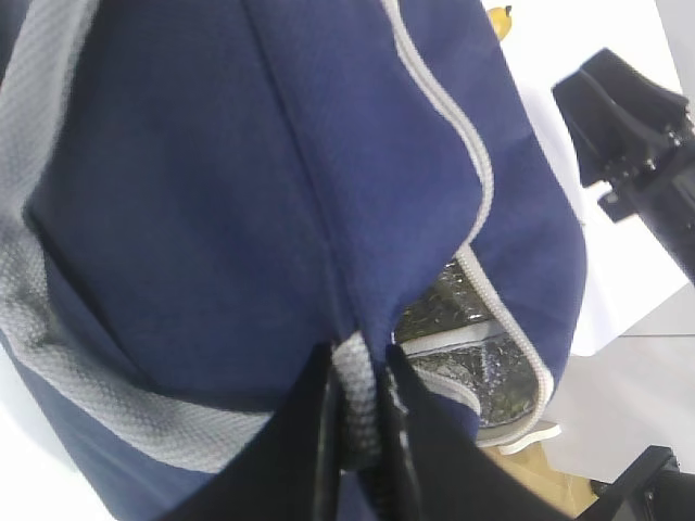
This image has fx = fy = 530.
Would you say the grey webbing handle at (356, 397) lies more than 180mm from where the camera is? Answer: No.
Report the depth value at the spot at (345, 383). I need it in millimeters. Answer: ~98mm.
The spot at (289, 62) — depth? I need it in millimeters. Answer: ~102mm.
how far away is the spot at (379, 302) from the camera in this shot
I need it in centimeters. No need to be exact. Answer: ~10cm.
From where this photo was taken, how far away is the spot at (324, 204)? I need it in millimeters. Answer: ~102mm.
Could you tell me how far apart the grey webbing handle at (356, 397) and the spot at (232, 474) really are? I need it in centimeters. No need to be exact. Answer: ~3cm.
